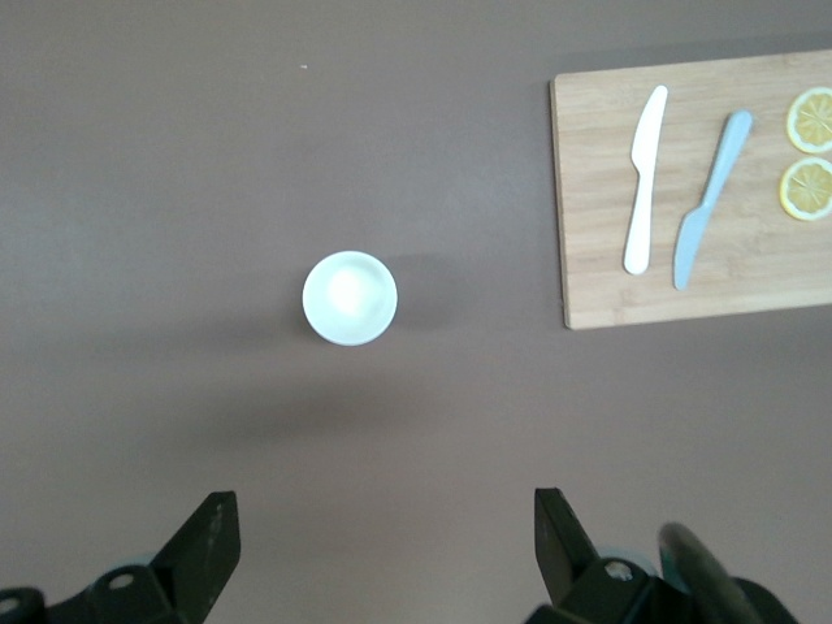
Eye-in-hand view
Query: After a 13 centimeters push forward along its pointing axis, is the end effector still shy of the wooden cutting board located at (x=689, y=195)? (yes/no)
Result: Yes.
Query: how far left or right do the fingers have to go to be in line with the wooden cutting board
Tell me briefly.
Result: About 27.2 centimeters right, I think.
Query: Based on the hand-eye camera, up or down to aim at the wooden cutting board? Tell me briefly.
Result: Go up to aim at the wooden cutting board.
